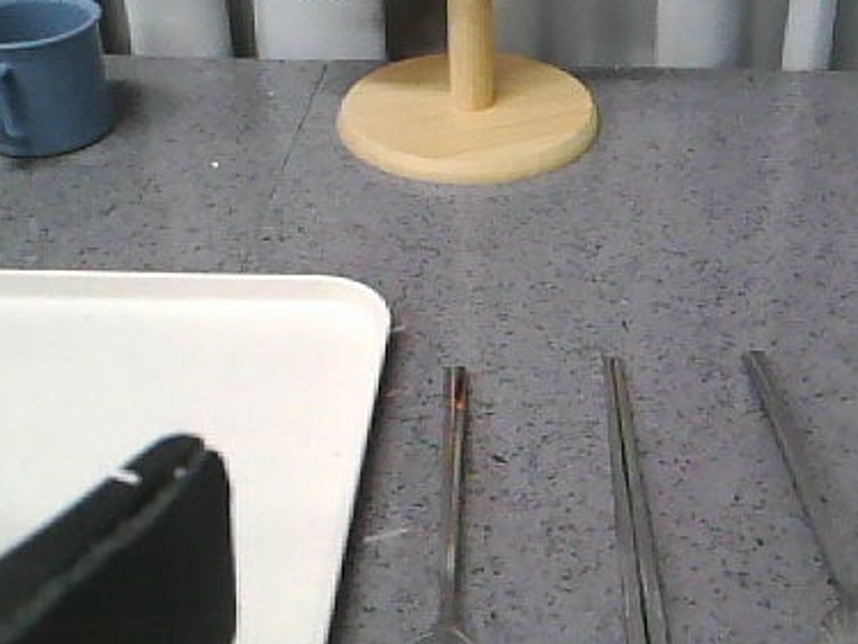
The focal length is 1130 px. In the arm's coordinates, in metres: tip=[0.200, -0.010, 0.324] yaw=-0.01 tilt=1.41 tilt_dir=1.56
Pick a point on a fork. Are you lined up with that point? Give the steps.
Fork: at (450, 594)
Going straight down, the gripper lands: below the picture
Error right in the picture ≈ -0.051 m
Error up in the picture ≈ 0.171 m
Picture right, in the arm's axes = (cos(yaw), sin(yaw)) = (cos(-0.01), sin(-0.01)) = (1.000, -0.010)
Picture up, in the arm's axes = (-sin(yaw), cos(yaw)) = (0.010, 1.000)
Move = error right × picture right + error up × picture up = -0.051 × (1.000, -0.010) + 0.171 × (0.010, 1.000) = (-0.049, 0.172) m
New position = tip + move = (0.200, -0.010) + (-0.049, 0.172) = (0.151, 0.162) m
Length of the move = √((-0.049)² + 0.172²) = 0.179 m
Lined up (within 0.02 m)? 0.179 ≥ 0.02, so no
